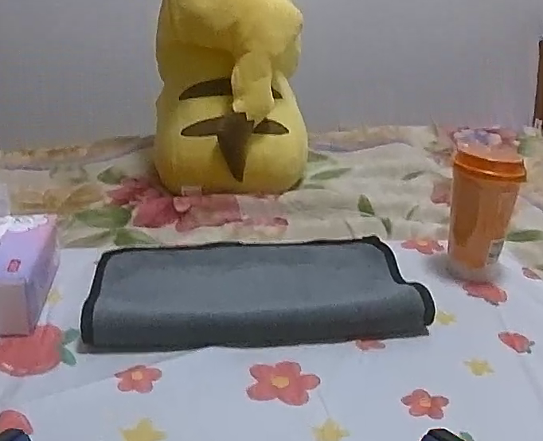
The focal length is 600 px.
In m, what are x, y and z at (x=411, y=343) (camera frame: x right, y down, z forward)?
(0.119, 0.101, 0.482)

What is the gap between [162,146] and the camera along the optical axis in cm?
86.4

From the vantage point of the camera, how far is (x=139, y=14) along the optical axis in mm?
1680

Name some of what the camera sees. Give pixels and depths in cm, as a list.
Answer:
- grey towel (253, 293): 52.0 cm
- flower-print sheet (225, 432): 36.7 cm
- orange cup (484, 213): 57.3 cm
- yellow plush toy (233, 66): 80.0 cm

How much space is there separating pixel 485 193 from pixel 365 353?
217 mm

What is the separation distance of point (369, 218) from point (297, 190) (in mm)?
143

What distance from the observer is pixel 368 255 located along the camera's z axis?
2.023 ft

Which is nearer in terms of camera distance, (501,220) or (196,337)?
(196,337)

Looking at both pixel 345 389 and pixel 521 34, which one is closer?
pixel 345 389

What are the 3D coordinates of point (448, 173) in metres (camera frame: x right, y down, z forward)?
(0.315, -0.088, 1.025)

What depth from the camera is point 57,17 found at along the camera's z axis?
1.630 m

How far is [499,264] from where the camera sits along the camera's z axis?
25.44 inches

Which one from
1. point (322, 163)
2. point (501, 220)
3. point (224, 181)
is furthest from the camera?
point (322, 163)

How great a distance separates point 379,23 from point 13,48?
3.744 feet

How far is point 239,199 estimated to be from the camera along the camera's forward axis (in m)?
0.827

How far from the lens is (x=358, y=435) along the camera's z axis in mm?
372

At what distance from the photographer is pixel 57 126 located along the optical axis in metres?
1.748

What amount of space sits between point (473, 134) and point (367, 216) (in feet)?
1.800
